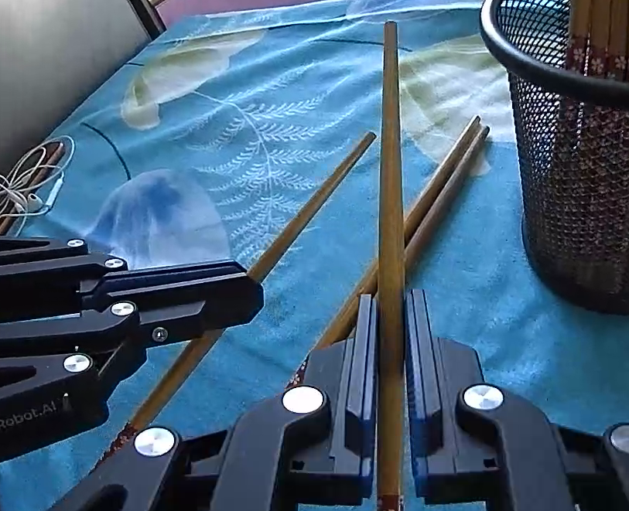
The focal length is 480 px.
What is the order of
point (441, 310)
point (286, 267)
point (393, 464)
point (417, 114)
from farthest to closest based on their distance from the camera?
point (417, 114) → point (286, 267) → point (441, 310) → point (393, 464)

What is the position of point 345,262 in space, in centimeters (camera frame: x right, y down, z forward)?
(1.4, 0.3, 20.9)

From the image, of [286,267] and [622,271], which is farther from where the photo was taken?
[286,267]

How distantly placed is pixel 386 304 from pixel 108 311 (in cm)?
8.2

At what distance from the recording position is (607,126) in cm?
9.1

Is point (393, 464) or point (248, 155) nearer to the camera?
point (393, 464)

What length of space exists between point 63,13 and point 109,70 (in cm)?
10.1

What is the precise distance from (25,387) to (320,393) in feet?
0.238

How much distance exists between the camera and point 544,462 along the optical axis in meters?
0.063

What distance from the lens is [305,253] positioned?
22.3cm

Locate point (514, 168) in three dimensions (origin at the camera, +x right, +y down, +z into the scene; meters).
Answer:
(0.091, -0.039, 0.202)

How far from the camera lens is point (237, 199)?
0.266 metres

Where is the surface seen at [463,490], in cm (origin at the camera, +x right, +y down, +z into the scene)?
(2.3, 4.1, 7.1)

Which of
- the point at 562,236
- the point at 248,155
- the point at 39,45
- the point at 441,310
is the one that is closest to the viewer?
the point at 562,236

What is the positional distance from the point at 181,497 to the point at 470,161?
192 millimetres

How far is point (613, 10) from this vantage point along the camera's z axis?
0.113 m

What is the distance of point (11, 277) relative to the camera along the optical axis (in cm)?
14.6

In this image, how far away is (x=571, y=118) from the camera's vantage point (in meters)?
0.099

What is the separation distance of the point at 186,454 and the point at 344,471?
2.8cm

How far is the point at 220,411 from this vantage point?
0.187 meters

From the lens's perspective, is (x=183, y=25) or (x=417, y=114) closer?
(x=417, y=114)

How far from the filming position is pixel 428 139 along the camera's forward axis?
236 millimetres

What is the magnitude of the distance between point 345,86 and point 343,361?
0.234 meters
